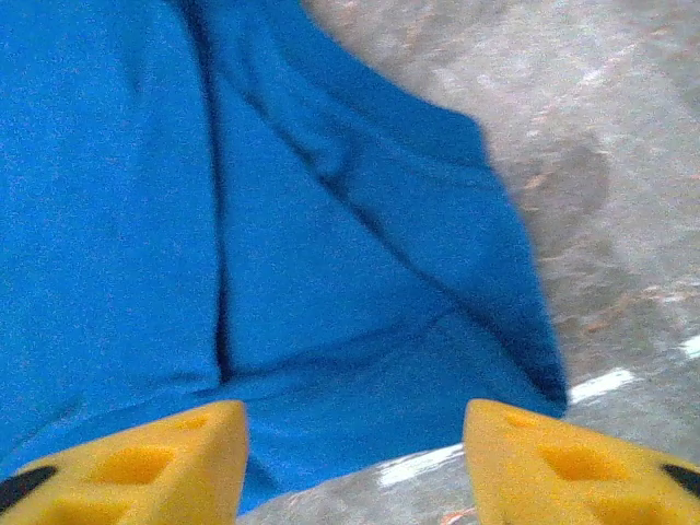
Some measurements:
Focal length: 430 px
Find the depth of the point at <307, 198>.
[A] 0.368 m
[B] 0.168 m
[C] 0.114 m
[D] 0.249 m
B
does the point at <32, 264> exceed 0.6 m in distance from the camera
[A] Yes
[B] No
B
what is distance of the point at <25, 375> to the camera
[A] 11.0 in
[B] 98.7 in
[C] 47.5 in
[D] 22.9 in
A
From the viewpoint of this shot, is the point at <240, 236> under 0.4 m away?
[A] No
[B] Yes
B
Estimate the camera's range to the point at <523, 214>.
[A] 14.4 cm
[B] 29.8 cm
A
